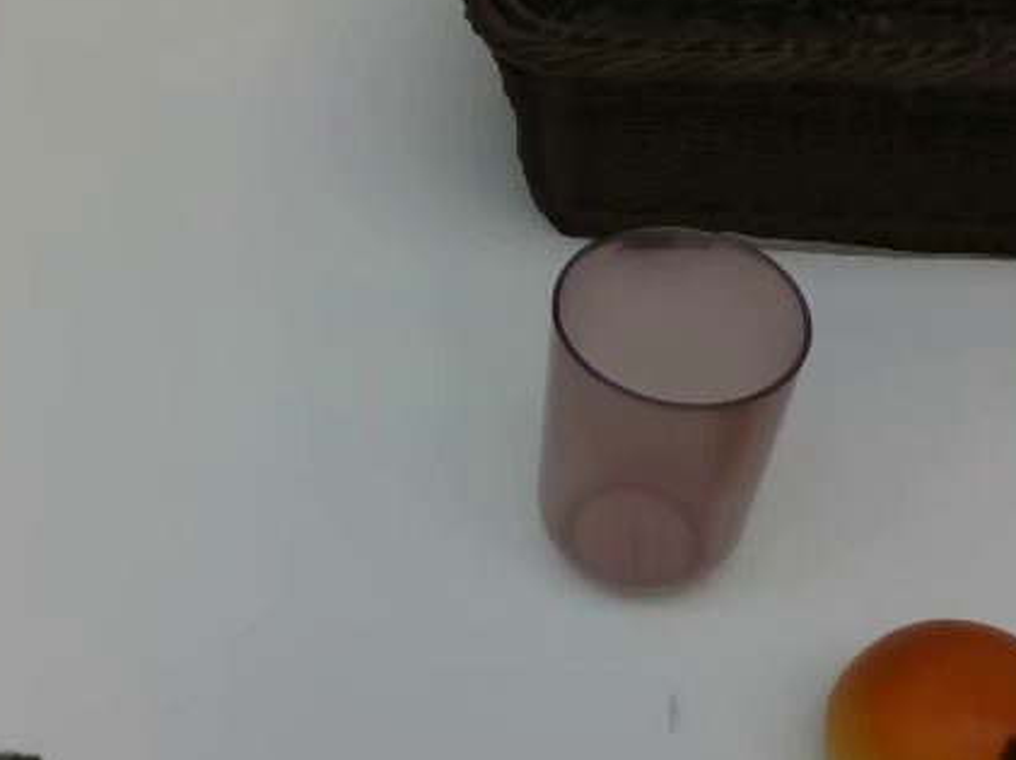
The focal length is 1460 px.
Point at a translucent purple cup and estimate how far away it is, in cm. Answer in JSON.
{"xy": [674, 408], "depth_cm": 37.9}
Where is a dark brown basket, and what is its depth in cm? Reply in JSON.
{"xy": [855, 136], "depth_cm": 49.8}
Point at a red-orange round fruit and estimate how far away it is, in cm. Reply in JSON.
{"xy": [952, 741], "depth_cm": 38.2}
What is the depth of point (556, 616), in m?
0.45
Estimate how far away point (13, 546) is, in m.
0.46
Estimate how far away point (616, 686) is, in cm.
43.8
